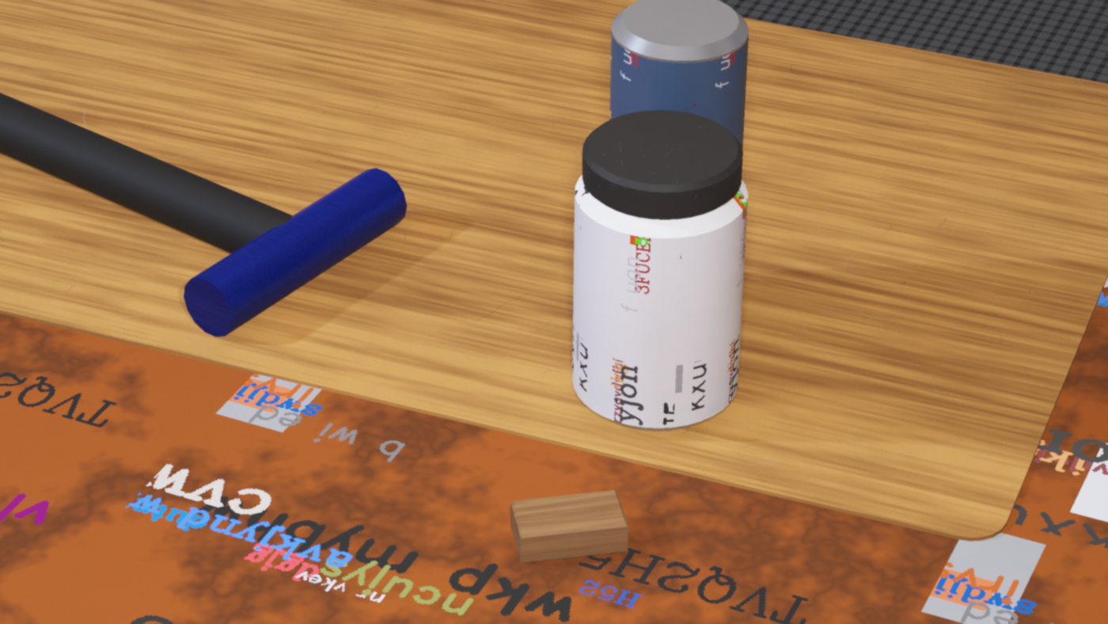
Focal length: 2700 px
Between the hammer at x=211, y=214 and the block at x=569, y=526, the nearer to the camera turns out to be the block.
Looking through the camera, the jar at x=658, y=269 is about 99.5 centimeters away.
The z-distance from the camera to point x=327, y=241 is 112.0 centimeters.
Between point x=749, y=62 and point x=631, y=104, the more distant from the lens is point x=749, y=62.
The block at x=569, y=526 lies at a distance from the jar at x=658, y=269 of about 10.1 centimeters.
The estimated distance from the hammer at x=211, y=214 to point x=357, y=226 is 6.2 centimeters.
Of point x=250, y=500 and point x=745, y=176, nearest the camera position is point x=250, y=500.
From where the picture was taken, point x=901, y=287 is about 113.0 centimeters away.
